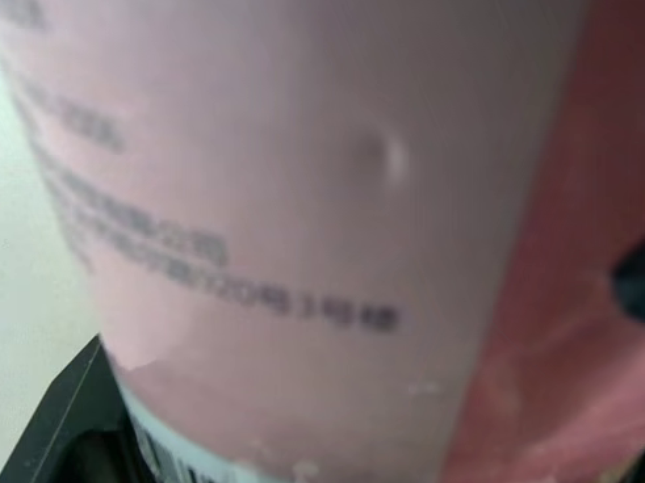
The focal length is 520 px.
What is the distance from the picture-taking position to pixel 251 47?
0.039 meters

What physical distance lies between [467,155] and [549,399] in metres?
0.027

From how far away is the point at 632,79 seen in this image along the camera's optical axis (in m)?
0.038

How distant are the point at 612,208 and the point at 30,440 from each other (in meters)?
0.065

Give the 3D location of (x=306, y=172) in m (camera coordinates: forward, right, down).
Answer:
(0.042, -0.001, -0.006)

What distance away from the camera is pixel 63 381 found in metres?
0.067

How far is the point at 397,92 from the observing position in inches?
1.54

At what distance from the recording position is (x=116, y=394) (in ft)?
0.206

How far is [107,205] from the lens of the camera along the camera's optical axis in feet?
0.158

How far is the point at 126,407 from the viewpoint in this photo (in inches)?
2.46

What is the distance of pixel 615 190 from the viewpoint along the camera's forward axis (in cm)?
4.2

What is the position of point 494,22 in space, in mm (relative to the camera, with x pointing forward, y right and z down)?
(37, 13, -16)

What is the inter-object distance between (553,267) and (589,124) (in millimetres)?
13

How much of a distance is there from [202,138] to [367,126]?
0.013 m

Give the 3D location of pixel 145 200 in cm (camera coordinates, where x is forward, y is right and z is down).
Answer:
(4.6, -1.6, -0.4)

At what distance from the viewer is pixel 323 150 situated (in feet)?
0.134
